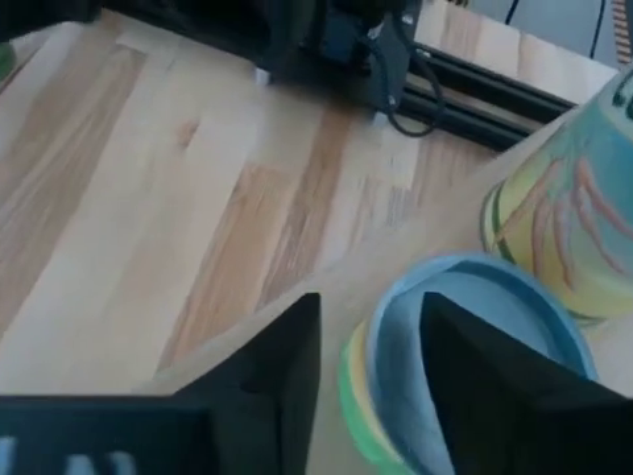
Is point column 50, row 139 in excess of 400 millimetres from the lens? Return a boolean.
false

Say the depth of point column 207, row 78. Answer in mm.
around 340 millimetres

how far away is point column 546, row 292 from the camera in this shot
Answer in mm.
around 108 millimetres

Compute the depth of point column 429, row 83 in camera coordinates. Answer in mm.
around 359 millimetres

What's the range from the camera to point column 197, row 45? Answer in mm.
around 351 millimetres

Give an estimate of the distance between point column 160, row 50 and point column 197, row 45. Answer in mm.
around 29 millimetres

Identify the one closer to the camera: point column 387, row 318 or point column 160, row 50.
point column 387, row 318

